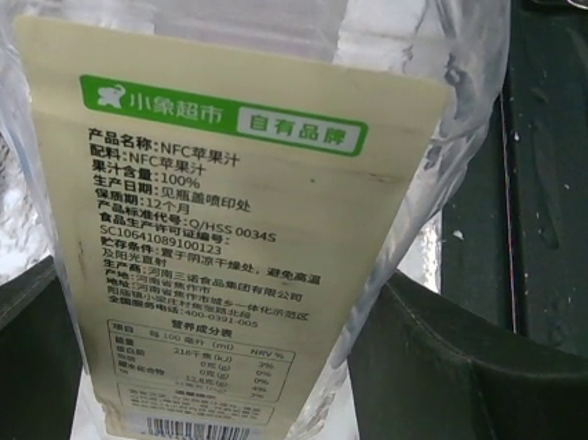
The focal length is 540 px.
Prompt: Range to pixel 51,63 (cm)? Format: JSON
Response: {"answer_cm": 6.4}

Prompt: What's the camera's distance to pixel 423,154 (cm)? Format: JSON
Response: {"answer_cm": 7.2}

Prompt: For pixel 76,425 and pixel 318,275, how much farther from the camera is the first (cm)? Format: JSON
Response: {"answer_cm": 15.1}

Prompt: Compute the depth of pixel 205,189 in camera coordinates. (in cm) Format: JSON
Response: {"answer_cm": 7.7}

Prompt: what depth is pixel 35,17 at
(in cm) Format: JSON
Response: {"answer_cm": 5.9}

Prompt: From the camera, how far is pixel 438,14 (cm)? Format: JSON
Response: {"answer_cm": 6.7}

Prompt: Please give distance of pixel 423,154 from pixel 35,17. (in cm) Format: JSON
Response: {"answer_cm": 5.1}

